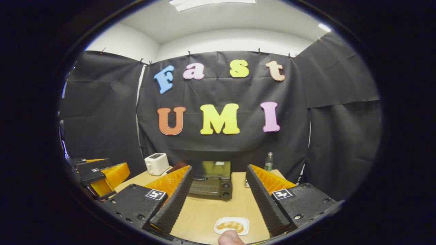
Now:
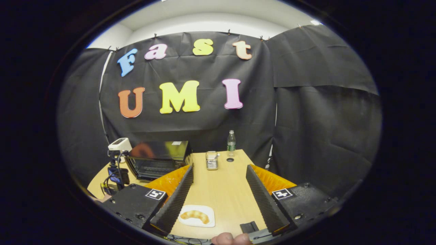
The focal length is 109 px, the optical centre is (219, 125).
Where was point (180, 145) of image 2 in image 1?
[224, 165]
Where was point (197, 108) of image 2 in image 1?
[237, 131]
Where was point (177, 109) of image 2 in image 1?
[217, 131]
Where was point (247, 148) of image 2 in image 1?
[282, 168]
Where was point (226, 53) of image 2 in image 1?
[261, 75]
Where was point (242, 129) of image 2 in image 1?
[278, 151]
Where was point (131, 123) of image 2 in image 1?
[170, 139]
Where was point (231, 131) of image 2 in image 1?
[270, 153]
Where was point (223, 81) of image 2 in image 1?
[261, 105]
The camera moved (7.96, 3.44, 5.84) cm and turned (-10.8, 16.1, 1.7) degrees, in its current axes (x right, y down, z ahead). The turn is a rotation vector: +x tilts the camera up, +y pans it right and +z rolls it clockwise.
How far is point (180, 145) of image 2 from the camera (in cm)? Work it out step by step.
Match in image 1: (224, 165)
Lens distortion: too large to triangulate
Estimated depth ≈ 57.9 cm
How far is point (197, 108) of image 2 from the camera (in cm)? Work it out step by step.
Match in image 1: (237, 131)
Lens distortion: small
With the camera's turn undone = (237, 131) rotated by (10.8, -16.1, -1.7) degrees = (206, 110)
Shift in x = 206 - 197 = 9 px, too small to triangulate
Estimated depth ≈ 89.7 cm
